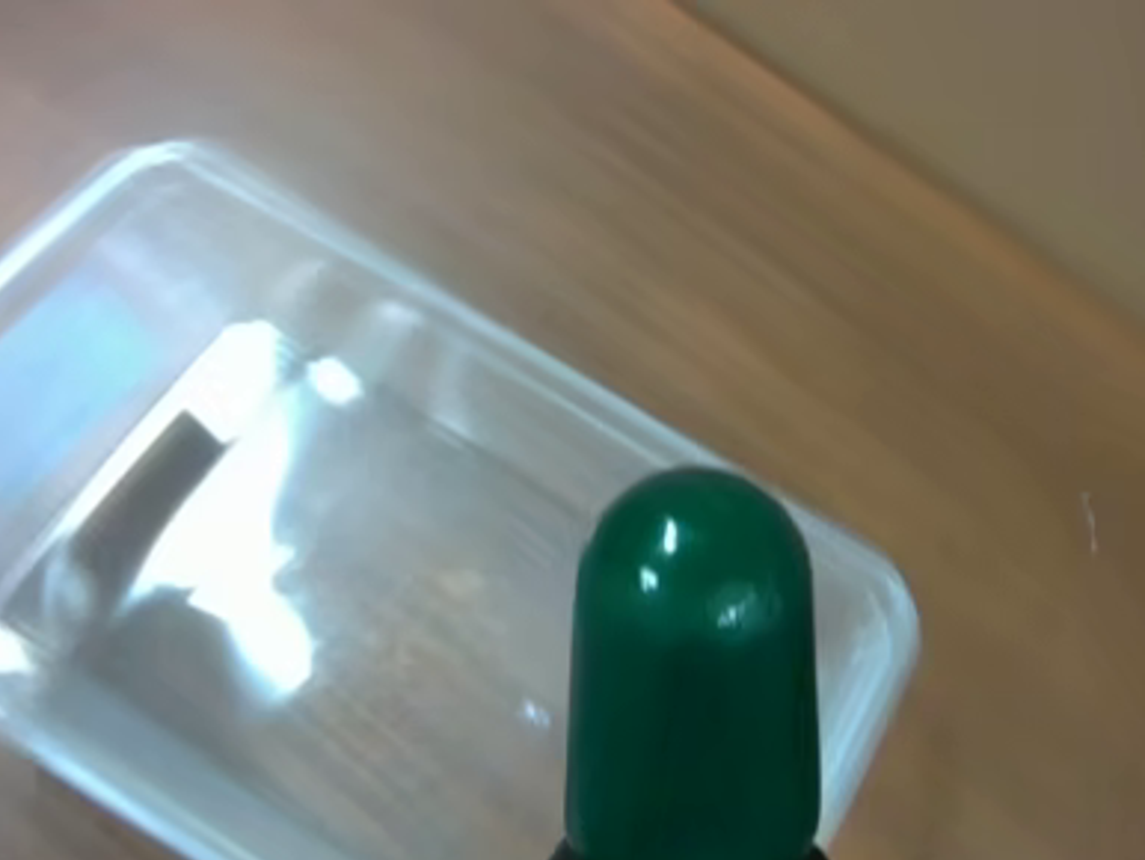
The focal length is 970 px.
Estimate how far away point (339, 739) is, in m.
0.370
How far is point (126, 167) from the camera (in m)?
0.428
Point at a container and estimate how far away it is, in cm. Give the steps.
Pixel: (194, 508)
Opposite edges: (85, 794), (413, 275)
Size in the image = √((413 − 85)² + (794 − 275)²) = 614 px
Physical size ≈ 24.8 cm
Distance = focal length × physical size / size in the image = 970 × 24.8 / 614 = 39.2 cm
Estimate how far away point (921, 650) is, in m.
0.422
